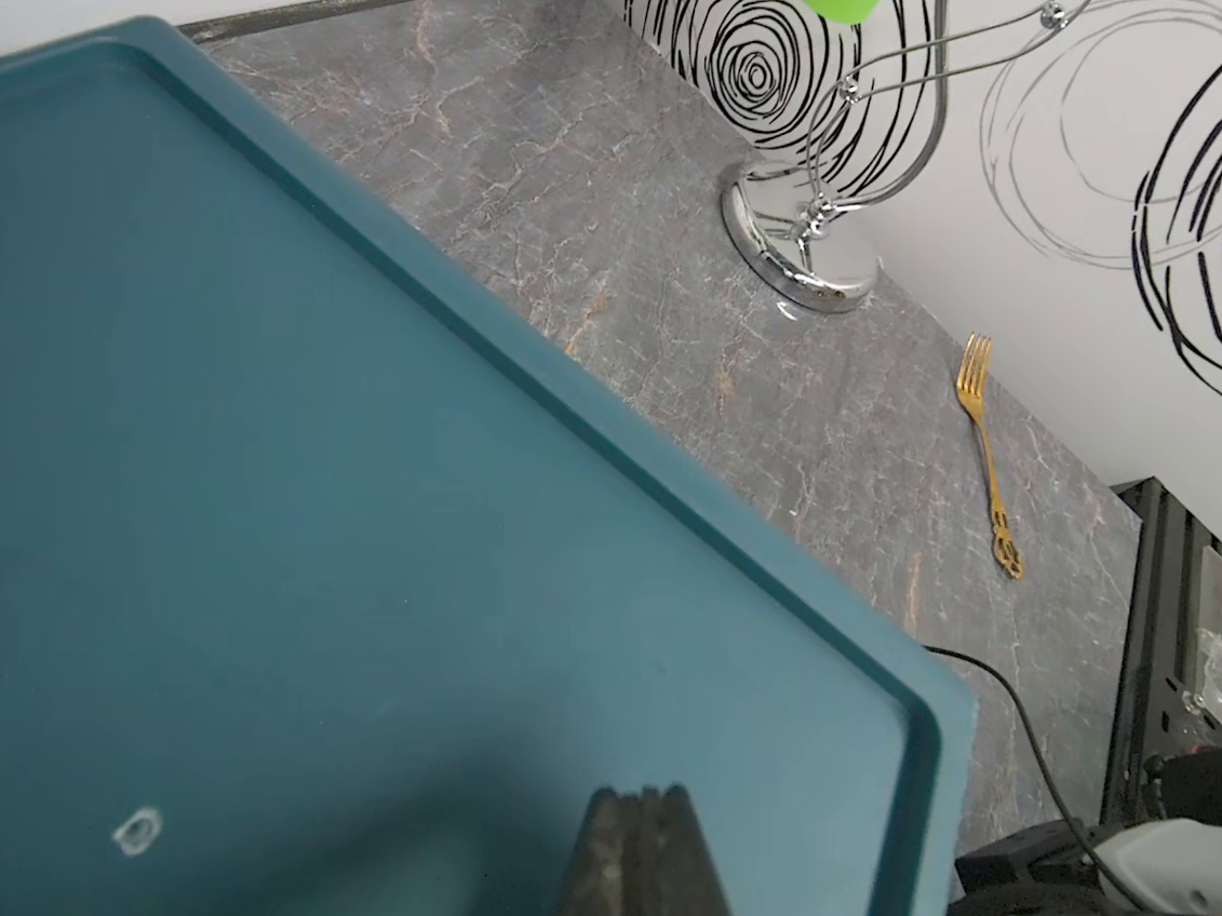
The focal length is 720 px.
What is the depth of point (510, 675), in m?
0.108
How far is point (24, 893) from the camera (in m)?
0.077
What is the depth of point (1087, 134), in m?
0.585
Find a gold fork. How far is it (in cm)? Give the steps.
Pixel: (970, 384)
Edge pixels: (969, 338), (1003, 568)
Size in the image = sqrt((1003 - 969)^2 + (568 - 338)^2) = 232 px
Physical size ≈ 19.0 cm
Depth = focal length * physical size / size in the image = 720 * 19.0 / 232 = 59.0 cm
